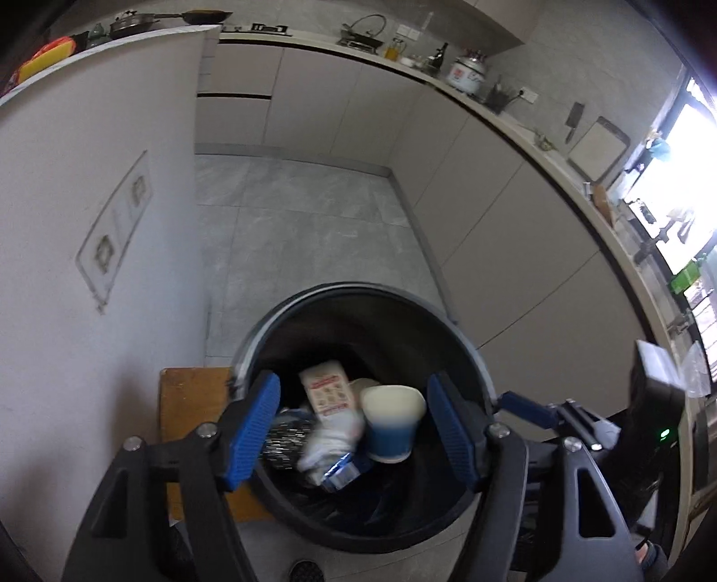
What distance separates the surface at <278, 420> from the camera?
The camera is 30.1cm from the surface at <278, 420>.

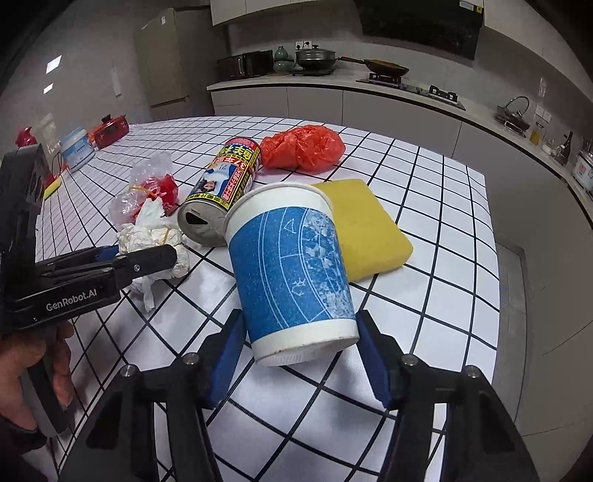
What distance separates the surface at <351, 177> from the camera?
The camera is 25.6cm from the surface at <351, 177>.

